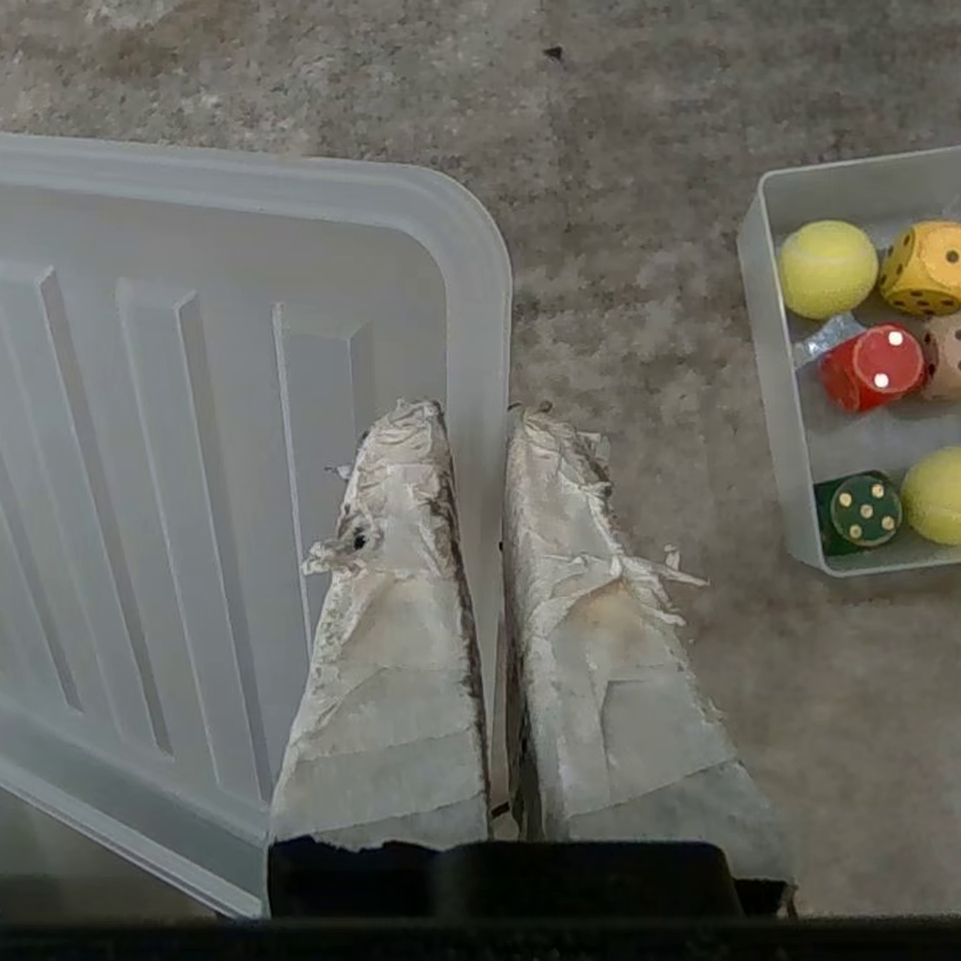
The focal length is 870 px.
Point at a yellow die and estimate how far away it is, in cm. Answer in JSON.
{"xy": [934, 268], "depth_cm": 57.4}
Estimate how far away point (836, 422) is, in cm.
61.7
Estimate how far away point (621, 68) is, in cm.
66.0
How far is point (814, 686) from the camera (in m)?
0.610
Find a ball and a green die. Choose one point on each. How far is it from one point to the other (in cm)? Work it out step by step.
Ball: at (828, 268), depth ≈ 57.2 cm
Green die: at (857, 511), depth ≈ 56.5 cm
Difference across the image ≈ 16.2 cm
Depth difference = 57.2 − 56.5 = 0.7 cm
Distance = √(difference across the image² + depth difference²) = √(16.2² + 0.7²) = 16.2 cm
